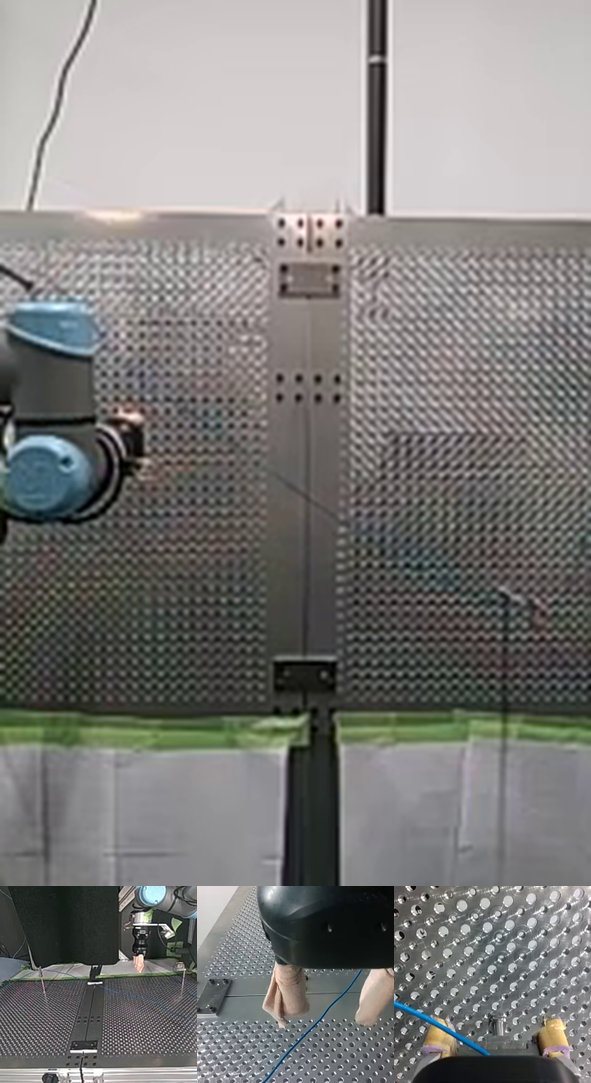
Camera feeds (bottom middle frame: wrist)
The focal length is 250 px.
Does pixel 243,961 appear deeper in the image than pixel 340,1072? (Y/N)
Y
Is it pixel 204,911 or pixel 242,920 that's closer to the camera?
Should be pixel 242,920.
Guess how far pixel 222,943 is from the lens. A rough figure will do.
Estimated at 0.67 m.
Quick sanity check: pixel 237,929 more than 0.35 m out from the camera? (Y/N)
Y
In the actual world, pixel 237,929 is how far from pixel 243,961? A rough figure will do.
0.15 m
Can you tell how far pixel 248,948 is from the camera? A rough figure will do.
Approximately 0.64 m.
